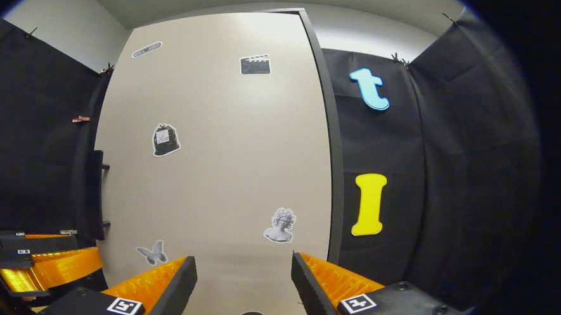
camera depth of the spot at <361, 142>: 869mm.
the spot at <120, 28>-the spot at <128, 147> closer to camera: The spot at <128, 147>.
closer to camera (the spot at <393, 99> vs the spot at <182, 104>): The spot at <182, 104>.
estimated depth of the spot at <119, 141>: 286mm.
lens-to-spot at <92, 98> distance: 811mm.
